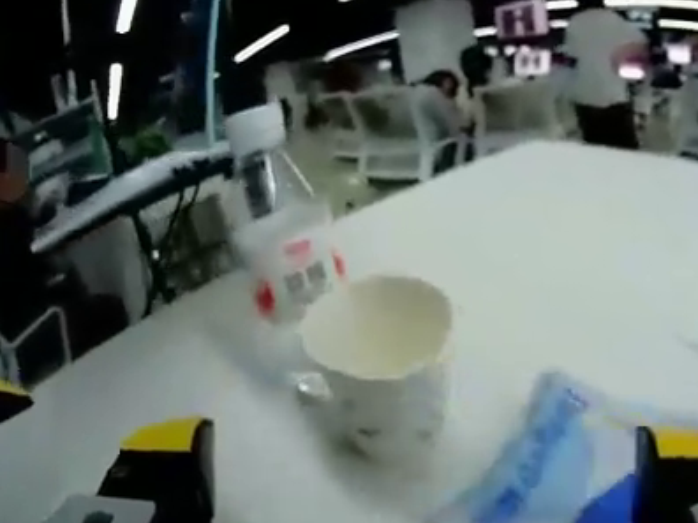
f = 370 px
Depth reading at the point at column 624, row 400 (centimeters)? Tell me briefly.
Approximately 15.9 cm.
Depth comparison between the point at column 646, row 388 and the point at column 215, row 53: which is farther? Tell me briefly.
The point at column 215, row 53 is the more distant one.
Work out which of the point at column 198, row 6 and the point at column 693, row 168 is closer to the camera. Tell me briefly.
It's the point at column 198, row 6.
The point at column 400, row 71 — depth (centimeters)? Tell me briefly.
About 481.7 cm.
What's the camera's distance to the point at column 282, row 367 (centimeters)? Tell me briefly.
It's roughly 26.9 cm from the lens.
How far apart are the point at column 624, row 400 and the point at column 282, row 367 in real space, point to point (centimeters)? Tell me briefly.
It comes to 23.2 cm.
